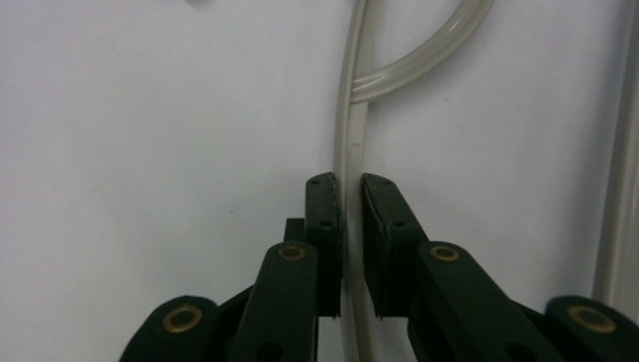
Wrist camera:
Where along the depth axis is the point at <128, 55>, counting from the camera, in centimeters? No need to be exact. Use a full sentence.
The range from the camera to the point at <128, 55> is 13 cm.

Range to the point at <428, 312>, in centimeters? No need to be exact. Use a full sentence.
The z-distance from the camera to the point at <428, 312> is 7 cm.

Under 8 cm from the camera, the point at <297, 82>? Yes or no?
no

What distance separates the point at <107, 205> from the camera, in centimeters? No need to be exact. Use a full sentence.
Seen from the camera, the point at <107, 205> lies at a depth of 12 cm.

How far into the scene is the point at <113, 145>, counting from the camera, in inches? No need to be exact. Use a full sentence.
Seen from the camera, the point at <113, 145> lies at a depth of 5 in.

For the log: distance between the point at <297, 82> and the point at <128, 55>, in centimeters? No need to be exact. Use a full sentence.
In the real scene, the point at <297, 82> and the point at <128, 55> are separated by 7 cm, point to point.

